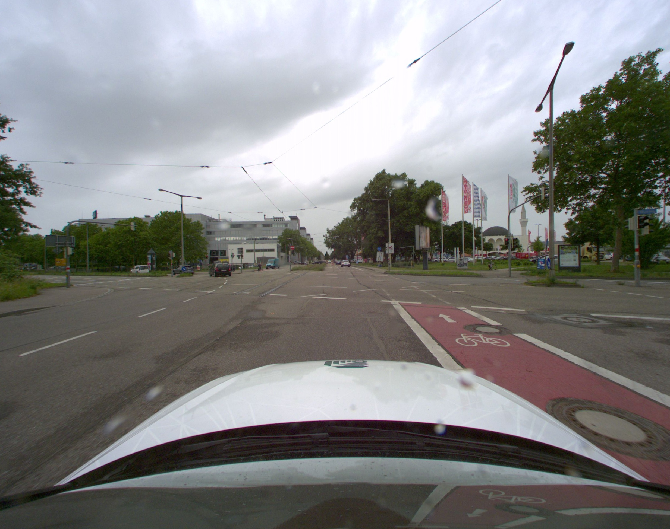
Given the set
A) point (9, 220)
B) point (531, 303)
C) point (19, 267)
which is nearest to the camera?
point (531, 303)

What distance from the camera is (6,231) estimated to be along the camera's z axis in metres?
28.5

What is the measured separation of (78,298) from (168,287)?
5.15 meters

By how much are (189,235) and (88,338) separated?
7038 cm

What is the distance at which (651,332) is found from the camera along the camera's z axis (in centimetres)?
502

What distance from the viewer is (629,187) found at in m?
19.3

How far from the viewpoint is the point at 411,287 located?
1392cm

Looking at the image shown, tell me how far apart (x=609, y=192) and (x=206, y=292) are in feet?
86.7

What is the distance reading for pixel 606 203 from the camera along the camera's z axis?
66.0 feet

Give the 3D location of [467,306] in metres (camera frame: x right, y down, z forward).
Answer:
(4.19, 1.30, 8.22)

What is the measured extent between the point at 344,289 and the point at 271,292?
370 centimetres

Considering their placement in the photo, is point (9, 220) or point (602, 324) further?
point (9, 220)

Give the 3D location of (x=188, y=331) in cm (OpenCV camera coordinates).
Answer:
(-334, 151, 614)

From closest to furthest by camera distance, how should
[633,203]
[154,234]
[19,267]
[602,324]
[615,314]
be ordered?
[602,324] < [615,314] < [19,267] < [633,203] < [154,234]

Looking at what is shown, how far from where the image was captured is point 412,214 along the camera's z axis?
5367 cm

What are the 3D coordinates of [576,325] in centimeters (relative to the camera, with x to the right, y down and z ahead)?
(533, 133, 568)

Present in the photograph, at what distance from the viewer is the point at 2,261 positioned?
15033 millimetres

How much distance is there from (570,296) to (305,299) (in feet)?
32.8

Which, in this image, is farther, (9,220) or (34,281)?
(9,220)

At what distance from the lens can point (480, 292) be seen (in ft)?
36.7

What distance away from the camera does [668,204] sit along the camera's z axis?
723 inches

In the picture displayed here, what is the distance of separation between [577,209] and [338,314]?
82.3 ft

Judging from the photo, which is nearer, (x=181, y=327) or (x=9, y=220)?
(x=181, y=327)
